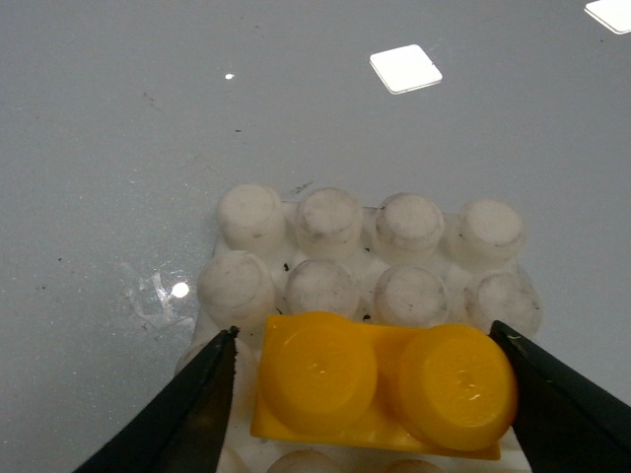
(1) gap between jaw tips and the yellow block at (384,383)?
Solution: 1.7 centimeters
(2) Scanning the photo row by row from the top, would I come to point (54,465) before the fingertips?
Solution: no
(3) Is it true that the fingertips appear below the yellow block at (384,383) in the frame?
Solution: no
